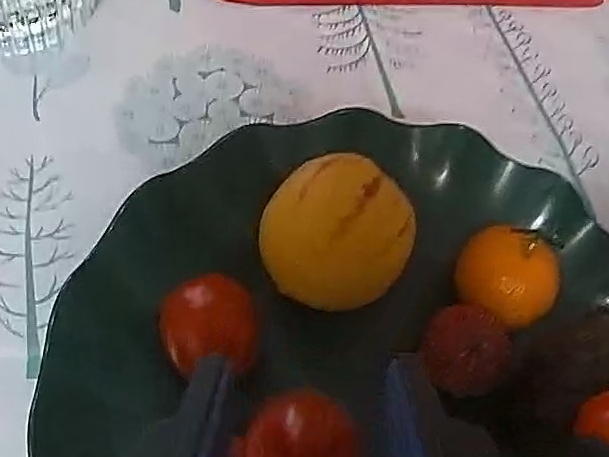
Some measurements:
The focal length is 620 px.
In a list sorted by decreasing x-coordinate, would an object exactly at the image centre come before or after the dark green wavy-edged plate at (126,342)? before
If you read the photo like a line of English text, does the dark green wavy-edged plate at (126,342) come after or before the middle? before
